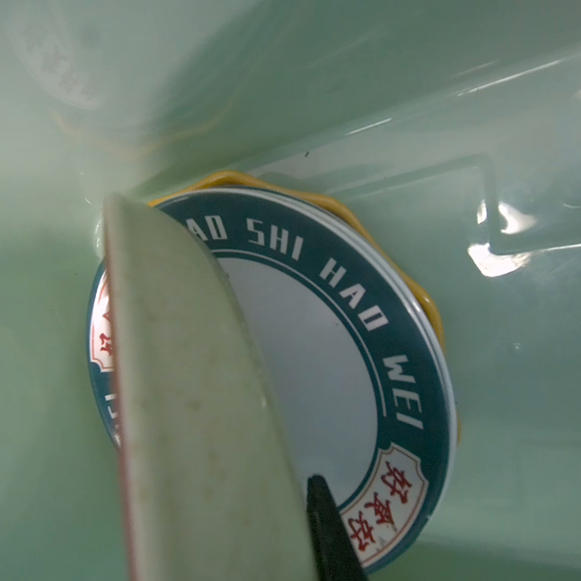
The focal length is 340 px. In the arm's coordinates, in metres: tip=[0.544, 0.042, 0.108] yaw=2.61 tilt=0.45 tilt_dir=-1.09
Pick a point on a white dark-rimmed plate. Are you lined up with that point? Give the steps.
White dark-rimmed plate: at (310, 348)
Going straight down, the gripper lands at: (312, 404)
Error right in the picture ≈ -0.001 m
Error up in the picture ≈ 0.023 m
Picture right, in the arm's axes = (cos(yaw), sin(yaw)) = (cos(2.61), sin(2.61)) = (-0.862, 0.507)
Picture up, in the arm's axes = (-sin(yaw), cos(yaw)) = (-0.507, -0.862)
Move = error right * picture right + error up * picture up = -0.001 * (-0.862, 0.507) + 0.023 * (-0.507, -0.862) = (-0.011, -0.020) m
Target = tip + move = (0.544, 0.042) + (-0.011, -0.020) = (0.533, 0.022) m
Length of the move = sqrt((-0.011)^2 + (-0.020)^2) = 0.023 m
Lined up (within 0.02 m)? 0.023 >= 0.02, so no
